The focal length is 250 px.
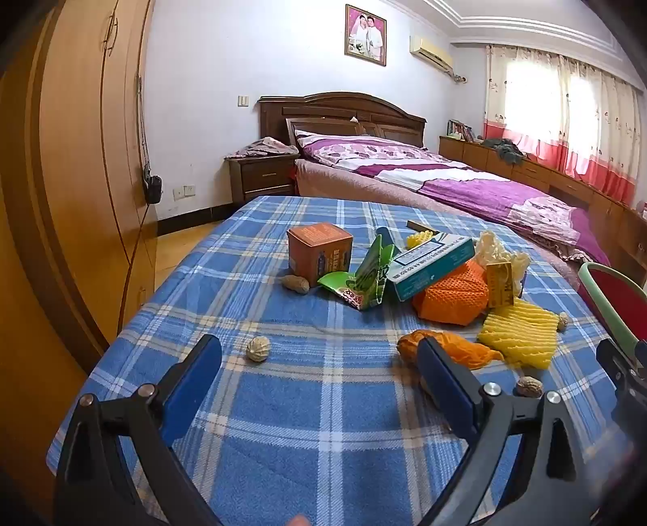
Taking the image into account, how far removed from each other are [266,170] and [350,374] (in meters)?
1.670

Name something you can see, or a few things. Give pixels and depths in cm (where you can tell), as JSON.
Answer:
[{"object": "wooden wardrobe", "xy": [81, 162]}, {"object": "teal-white carton", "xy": [429, 263], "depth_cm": 19.6}, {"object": "green wrapper", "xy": [364, 279], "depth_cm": 22.7}, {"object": "blue plaid cloth", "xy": [324, 405], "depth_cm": 13.5}, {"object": "orange box", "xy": [320, 253], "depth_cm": 22.3}]

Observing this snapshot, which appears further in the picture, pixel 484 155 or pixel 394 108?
pixel 484 155

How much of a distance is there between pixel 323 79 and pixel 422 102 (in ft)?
4.990

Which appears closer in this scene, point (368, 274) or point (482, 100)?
point (368, 274)

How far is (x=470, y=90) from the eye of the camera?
2.470 m

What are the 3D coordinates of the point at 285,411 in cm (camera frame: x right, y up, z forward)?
(-2.1, -8.6, 13.0)

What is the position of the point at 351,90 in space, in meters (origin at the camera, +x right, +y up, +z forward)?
(0.296, 1.721, 1.961)

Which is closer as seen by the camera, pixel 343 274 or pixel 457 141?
pixel 343 274

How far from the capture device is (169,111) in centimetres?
128.1

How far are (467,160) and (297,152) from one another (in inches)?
95.72

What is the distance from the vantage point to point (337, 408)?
13.3 centimetres

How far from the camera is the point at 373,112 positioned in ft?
7.076

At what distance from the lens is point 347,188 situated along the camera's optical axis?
4.238 ft

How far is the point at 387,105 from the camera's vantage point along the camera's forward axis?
218.0 centimetres

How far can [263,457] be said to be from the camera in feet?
0.337

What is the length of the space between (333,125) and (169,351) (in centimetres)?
223.8

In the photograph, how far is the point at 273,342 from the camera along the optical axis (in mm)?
177
